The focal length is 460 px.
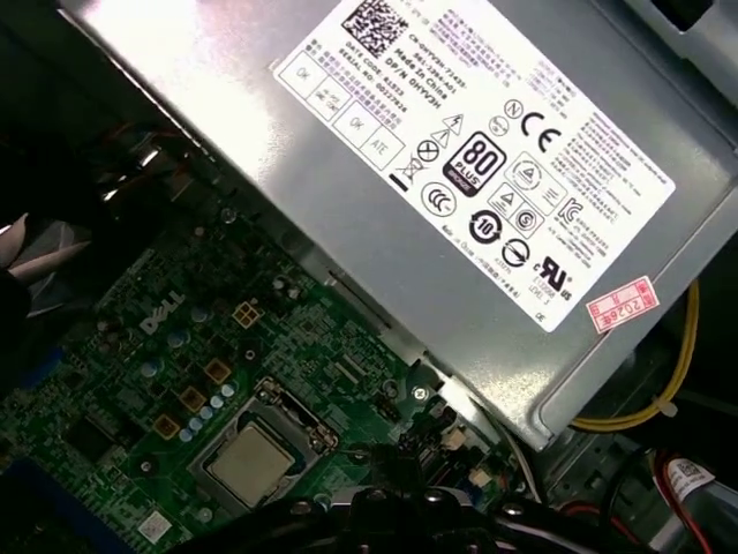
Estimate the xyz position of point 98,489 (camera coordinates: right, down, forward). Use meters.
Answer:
(-0.133, 0.102, 0.224)

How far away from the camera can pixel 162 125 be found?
165mm

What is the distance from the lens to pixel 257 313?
0.728ft

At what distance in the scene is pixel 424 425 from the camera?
23.5cm

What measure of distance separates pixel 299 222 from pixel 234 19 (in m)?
0.043

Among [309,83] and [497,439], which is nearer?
[309,83]

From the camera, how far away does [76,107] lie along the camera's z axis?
0.465ft

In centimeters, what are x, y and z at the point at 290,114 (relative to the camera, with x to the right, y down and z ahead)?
(-1.6, -3.4, 9.1)

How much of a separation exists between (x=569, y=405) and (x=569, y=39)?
0.252 feet

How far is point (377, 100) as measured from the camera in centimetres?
9.3

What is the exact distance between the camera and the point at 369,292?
0.303 feet

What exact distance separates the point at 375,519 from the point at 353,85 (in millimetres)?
90

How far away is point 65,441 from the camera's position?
0.223 meters

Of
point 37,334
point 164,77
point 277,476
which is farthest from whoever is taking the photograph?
point 277,476

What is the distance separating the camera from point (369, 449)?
233 mm

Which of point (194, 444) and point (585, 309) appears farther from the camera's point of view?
point (194, 444)

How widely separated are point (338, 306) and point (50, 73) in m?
0.149

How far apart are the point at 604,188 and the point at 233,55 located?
81 millimetres

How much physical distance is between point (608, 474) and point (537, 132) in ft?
0.742

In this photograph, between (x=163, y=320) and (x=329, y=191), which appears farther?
(x=163, y=320)

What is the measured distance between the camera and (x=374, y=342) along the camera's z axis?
0.773 feet

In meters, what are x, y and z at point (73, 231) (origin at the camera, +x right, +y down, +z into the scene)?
(-0.099, -0.017, 0.152)

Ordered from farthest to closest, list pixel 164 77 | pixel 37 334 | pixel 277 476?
pixel 277 476 → pixel 37 334 → pixel 164 77
